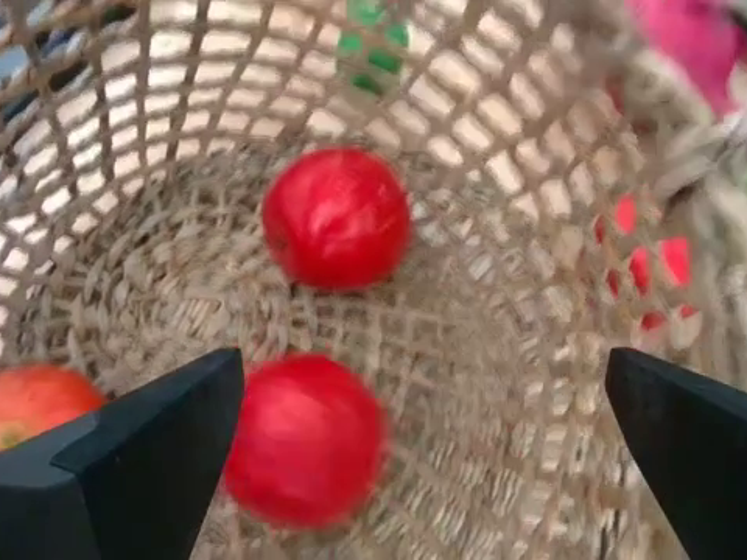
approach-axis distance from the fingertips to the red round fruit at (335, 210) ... 15.1 centimeters
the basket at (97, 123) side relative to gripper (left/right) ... left
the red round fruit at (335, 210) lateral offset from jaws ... left: 3.2 centimeters
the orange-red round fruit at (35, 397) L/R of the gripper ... left
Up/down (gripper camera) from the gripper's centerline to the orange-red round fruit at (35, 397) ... down
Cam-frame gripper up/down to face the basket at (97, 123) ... up
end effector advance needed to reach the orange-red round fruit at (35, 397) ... 10.0 centimeters
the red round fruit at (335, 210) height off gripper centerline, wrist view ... up: 0.5 centimeters
